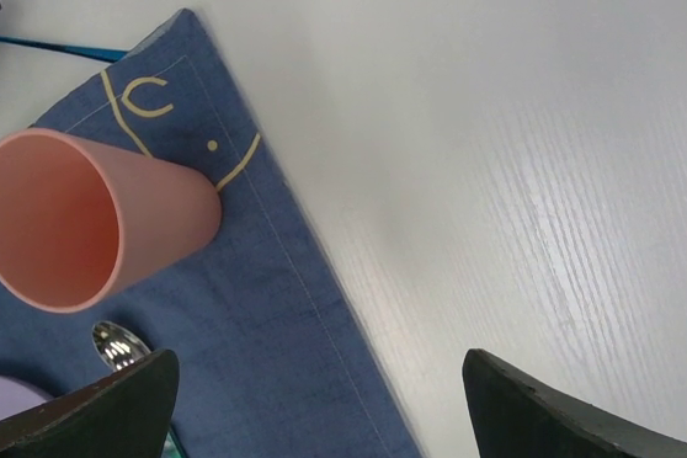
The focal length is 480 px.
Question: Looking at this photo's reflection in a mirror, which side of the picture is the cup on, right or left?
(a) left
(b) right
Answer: b

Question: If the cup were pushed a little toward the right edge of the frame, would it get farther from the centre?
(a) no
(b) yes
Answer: a

